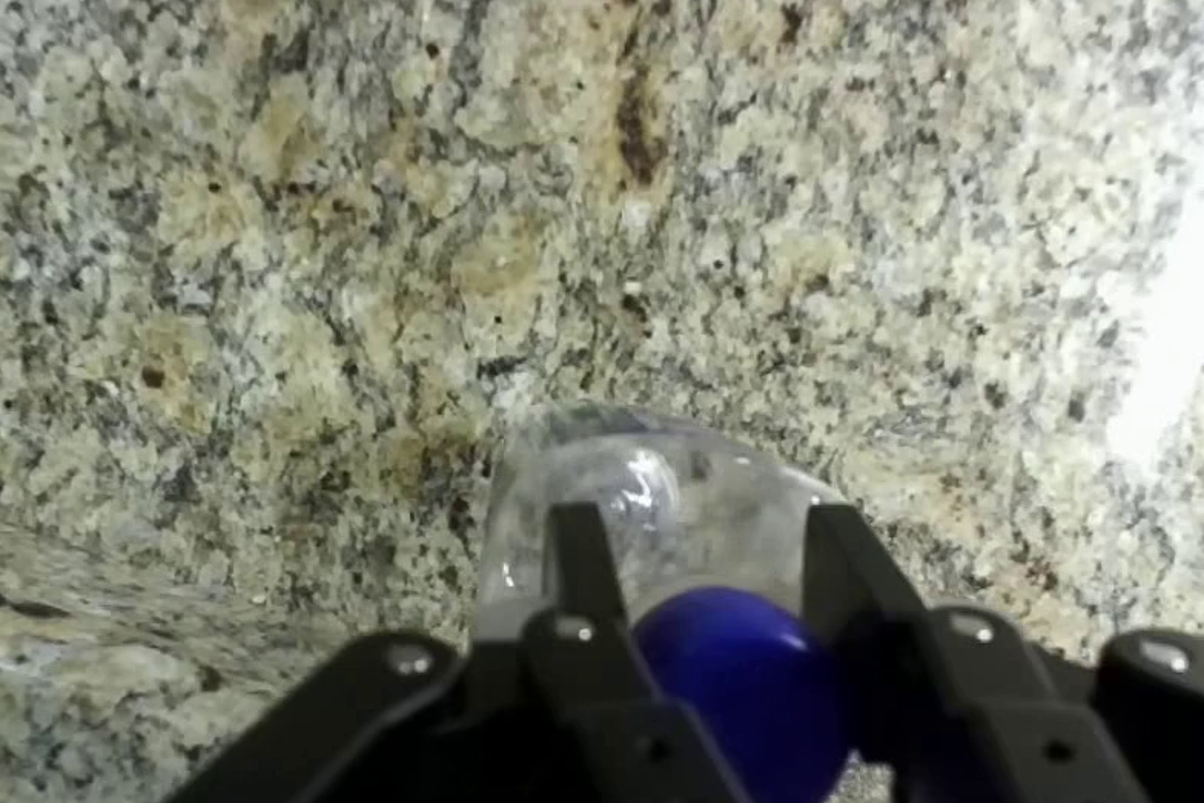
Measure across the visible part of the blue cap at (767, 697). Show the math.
Real span ≈ 3.0 cm
Edge pixels: (686, 594), (835, 783)
Span in pixels = sqrt((835 - 686)^2 + (783 - 594)^2) = 241 px
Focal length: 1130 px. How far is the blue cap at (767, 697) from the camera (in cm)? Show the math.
Depth = focal length * real span / span in pixels = 1130 * 3.0 / 241 = 14.1 cm
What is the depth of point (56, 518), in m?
0.331
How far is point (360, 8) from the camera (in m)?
0.319
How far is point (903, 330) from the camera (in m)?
0.336
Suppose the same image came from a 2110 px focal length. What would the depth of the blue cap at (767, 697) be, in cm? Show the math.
Depth = focal length * real span / span in pixels = 2110 * 3.0 / 241 = 26.3 cm
